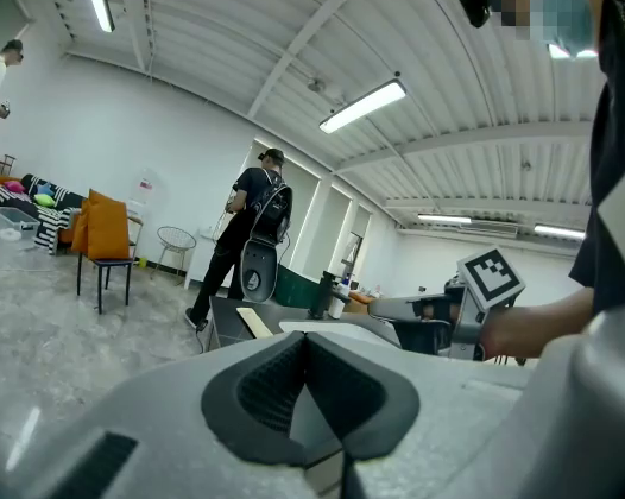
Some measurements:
From where the camera stands, is the spot at (303, 132) or the spot at (291, 228) closer? Answer in JSON.
=> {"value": "spot at (303, 132)"}
Of the spot at (319, 177) and the spot at (374, 254), which is a longer way from the camera? Answer in JSON.
=> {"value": "spot at (374, 254)"}
Work out how far the spot at (340, 286) is from the camera's viewpoint. Report lengths in m. Roughly is fine. Answer in JSON.
=> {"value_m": 0.8}
Camera-to-spot at (296, 98) range (m)? Roughly is fine. Answer in JSON.
=> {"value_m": 2.0}
How long would a straight line from the spot at (296, 98) to the spot at (340, 286) be (m)? Roughly is fine. Answer in JSON.
=> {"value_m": 2.6}
If I'm looking through this camera, how far away is the spot at (455, 177) (m)? Roughly is fine. Answer in JSON.
=> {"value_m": 2.4}
